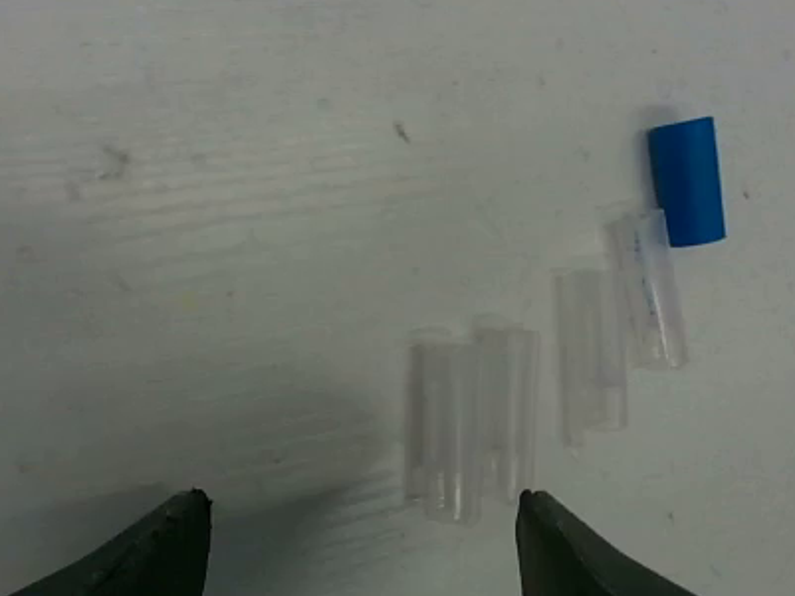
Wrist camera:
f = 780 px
Could you tell me the width of the blue cap at (684, 147)? Tell me briefly.
=> Width-wise, the blue cap at (684, 147) comes in at 1.5 centimeters.
Please estimate the real-world length of the blue cap at (684, 147), taking its longest visible dimension. Tell me briefly.
=> The length of the blue cap at (684, 147) is about 3.0 centimeters.
